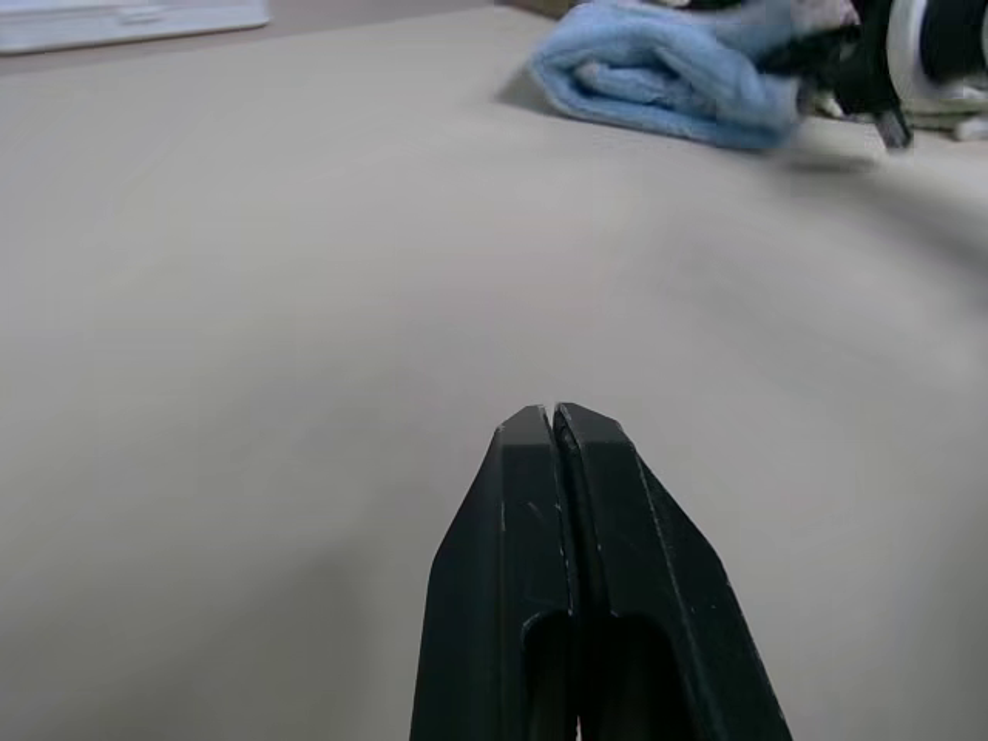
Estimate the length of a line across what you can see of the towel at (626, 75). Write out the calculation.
True span ≈ 12.7 cm
Edges: (533, 76), (768, 74)
Span in the image = sqrt((768 - 533)^2 + (76 - 74)^2) = 235 px
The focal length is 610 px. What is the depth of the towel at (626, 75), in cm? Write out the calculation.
Distance from the camera = focal length * true span / span in the image = 610 * 12.7 / 235 = 33.0 cm
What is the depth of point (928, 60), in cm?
26.3
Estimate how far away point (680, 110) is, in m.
0.343
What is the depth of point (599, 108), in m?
0.345
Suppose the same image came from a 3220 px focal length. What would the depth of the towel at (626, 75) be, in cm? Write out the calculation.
Distance from the camera = focal length * true span / span in the image = 3220 * 12.7 / 235 = 174.0 cm
